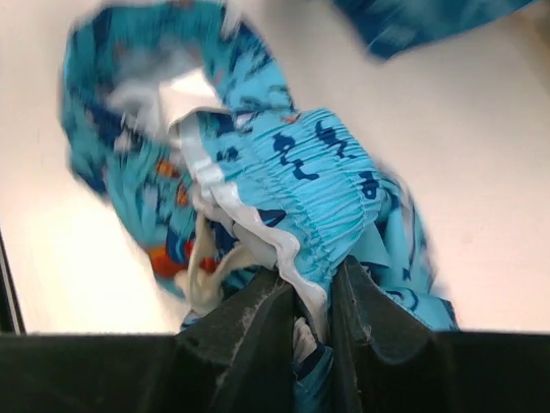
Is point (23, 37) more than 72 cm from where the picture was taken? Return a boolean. False
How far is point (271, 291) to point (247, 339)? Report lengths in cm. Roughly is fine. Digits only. 3
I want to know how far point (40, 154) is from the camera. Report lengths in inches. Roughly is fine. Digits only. 13
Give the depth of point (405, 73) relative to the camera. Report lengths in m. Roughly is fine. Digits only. 0.35
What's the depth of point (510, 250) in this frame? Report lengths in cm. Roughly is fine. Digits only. 32
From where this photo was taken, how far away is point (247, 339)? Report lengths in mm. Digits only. 77
